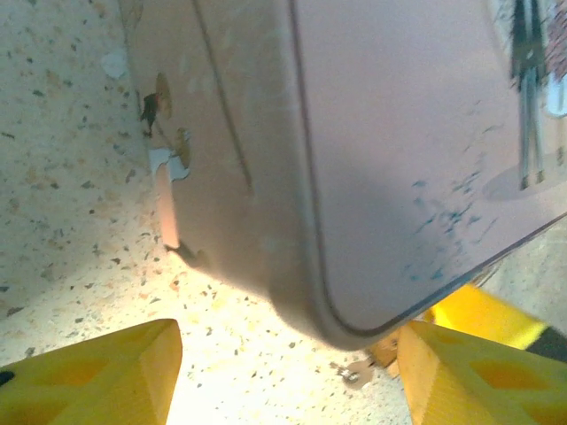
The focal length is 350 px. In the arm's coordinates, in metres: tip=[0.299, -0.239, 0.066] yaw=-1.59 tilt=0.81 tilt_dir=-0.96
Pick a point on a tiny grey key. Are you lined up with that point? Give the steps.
Tiny grey key: pixel (355, 373)
Where the gripper would land if lowered straight down: (199, 295)
Gap right in the picture ≈ 0.093 m
Gap up in the picture ≈ -0.061 m
Picture right, in the arm's axes = (cos(yaw), sin(yaw)) = (cos(-1.59), sin(-1.59)) = (-0.019, -1.000)
Picture up, in the arm's axes = (-sin(yaw), cos(yaw)) = (1.000, -0.019)
Move = gap right × picture right + gap up × picture up = 0.093 × (-0.019, -1.000) + (-0.061) × (1.000, -0.019) = (-0.063, -0.092) m
Goal = tip + move = (0.299, -0.239) + (-0.063, -0.092) = (0.236, -0.331) m
Distance to move = √((-0.063)² + (-0.092)²) = 0.112 m
Lined up (within 0.02 m)? 0.112 ≥ 0.02, so no
